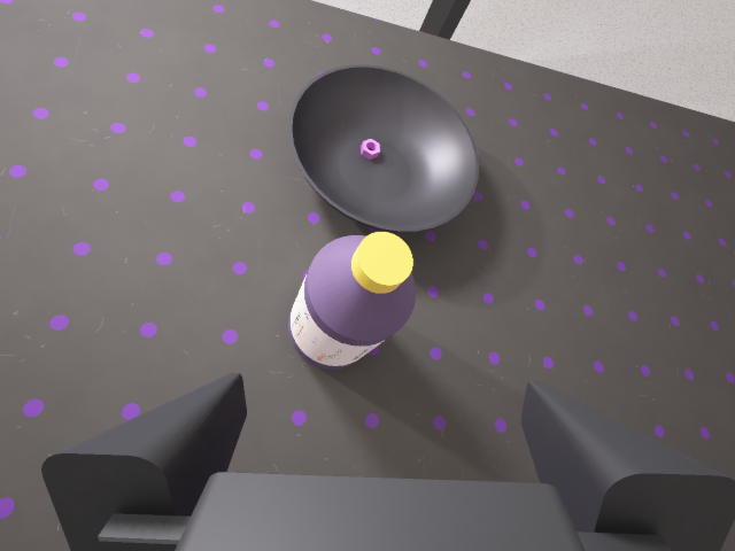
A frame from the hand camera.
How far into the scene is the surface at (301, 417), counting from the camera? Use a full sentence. The surface at (301, 417) sits 31.2 cm from the camera.
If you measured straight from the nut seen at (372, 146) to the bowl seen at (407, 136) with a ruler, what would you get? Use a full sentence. In the real scene, the nut seen at (372, 146) and the bowl seen at (407, 136) are separated by 4.1 cm, point to point.
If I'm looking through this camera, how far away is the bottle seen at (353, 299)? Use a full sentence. The distance from the camera to the bottle seen at (353, 299) is 23.2 cm.
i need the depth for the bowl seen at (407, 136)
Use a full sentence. From the viewpoint of this photo, the bowl seen at (407, 136) is 43.0 cm away.
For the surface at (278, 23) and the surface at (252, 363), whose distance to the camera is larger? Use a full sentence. Between the surface at (278, 23) and the surface at (252, 363), the greater distance from the camera belongs to the surface at (278, 23).
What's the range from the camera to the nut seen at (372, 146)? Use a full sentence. In camera coordinates, the nut seen at (372, 146) has a depth of 41.3 cm.
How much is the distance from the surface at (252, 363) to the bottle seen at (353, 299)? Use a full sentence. The surface at (252, 363) and the bottle seen at (353, 299) sit about 12.5 cm from each other.
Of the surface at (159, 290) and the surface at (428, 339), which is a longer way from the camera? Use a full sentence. Comparing how far the surface at (159, 290) and the surface at (428, 339) are from the camera, the farther is the surface at (428, 339).
